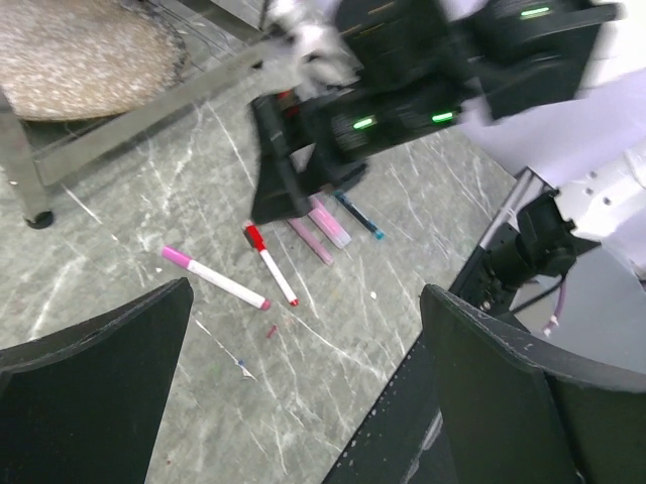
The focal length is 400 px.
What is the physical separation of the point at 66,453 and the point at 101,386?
0.015 meters

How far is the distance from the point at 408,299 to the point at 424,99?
0.929 ft

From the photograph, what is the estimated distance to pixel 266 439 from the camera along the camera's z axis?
35.9 cm

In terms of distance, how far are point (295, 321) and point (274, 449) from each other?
126mm

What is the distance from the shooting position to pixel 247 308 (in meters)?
0.414

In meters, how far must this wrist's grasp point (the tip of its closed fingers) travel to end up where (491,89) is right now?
0.190

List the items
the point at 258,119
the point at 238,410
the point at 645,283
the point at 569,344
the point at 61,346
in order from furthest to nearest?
the point at 645,283 > the point at 569,344 > the point at 238,410 > the point at 258,119 > the point at 61,346

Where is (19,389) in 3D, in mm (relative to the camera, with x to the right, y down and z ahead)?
(-51, 24, 66)

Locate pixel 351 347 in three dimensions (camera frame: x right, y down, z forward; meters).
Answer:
(0.033, 0.113, 0.436)

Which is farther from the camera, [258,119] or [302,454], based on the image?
[302,454]

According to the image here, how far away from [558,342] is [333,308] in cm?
34.5

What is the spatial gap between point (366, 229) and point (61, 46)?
16.43 inches

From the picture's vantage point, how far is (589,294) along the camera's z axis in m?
0.635

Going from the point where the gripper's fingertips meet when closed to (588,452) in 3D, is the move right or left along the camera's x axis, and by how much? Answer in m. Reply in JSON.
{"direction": "right", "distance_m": 0.046}

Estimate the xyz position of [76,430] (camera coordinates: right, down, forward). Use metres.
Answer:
(-0.051, 0.038, 0.080)

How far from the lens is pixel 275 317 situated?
0.421m

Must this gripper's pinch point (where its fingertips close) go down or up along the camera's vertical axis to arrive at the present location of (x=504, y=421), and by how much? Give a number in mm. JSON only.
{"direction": "down", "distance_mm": 19}

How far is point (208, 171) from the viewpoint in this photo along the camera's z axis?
48.2 centimetres

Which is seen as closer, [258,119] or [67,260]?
[258,119]

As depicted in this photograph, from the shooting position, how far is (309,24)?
1.035ft

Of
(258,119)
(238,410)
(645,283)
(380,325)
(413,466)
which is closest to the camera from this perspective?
(258,119)

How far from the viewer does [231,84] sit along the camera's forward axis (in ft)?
1.884

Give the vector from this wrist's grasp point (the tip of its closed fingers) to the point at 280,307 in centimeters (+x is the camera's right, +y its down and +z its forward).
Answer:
(-3.9, 5.0, 27.9)

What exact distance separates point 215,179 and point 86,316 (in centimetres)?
20.9

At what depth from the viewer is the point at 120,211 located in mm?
415

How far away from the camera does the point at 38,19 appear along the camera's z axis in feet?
1.492

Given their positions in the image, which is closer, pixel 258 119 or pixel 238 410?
pixel 258 119
